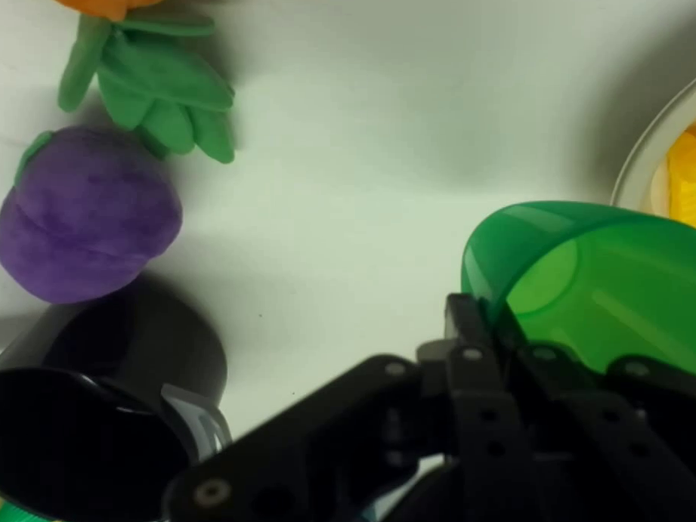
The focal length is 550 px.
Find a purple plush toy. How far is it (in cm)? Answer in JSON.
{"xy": [89, 220], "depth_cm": 22.7}
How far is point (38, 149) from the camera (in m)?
0.228
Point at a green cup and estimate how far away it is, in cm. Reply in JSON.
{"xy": [617, 282], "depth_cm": 20.0}
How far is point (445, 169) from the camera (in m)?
0.280
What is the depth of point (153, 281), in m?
0.313
